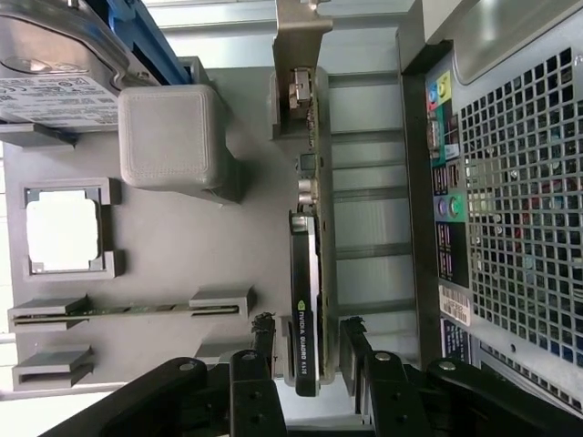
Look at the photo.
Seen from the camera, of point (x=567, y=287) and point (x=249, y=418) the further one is point (x=567, y=287).
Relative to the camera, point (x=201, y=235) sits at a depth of 24.3 centimeters.
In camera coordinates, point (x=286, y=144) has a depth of 24.2 centimeters.
